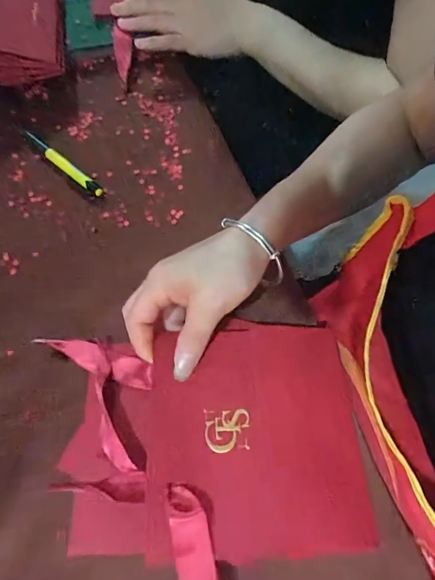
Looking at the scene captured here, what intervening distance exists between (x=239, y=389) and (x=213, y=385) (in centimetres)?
1.8

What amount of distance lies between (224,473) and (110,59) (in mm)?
444

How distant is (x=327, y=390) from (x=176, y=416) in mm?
104

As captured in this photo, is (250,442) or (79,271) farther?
(79,271)

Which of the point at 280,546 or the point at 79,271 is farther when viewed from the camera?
the point at 79,271

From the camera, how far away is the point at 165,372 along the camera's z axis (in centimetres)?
26.0

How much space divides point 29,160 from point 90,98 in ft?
0.325

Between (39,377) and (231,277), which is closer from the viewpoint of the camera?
(231,277)

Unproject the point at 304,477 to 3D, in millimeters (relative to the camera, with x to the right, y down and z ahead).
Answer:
(54, 115, 227)

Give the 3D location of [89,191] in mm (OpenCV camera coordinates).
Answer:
(-122, -94, 350)

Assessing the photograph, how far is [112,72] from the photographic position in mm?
417

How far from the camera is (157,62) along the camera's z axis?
0.406 m

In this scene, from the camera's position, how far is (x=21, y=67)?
0.374 meters

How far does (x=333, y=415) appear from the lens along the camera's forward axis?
9.63 inches

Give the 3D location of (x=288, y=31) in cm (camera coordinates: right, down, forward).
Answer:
(8.0, -29.1, 41.5)

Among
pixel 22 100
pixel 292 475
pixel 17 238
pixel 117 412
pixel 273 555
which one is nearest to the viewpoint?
pixel 273 555

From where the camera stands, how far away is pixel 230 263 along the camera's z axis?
240 millimetres

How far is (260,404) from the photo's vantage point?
250 mm

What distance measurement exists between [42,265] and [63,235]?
3.3 cm

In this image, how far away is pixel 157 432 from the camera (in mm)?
248

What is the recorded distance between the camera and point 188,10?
39.3cm

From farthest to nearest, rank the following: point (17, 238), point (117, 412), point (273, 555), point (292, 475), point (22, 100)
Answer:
point (22, 100) → point (17, 238) → point (117, 412) → point (292, 475) → point (273, 555)

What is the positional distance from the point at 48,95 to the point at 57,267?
200mm
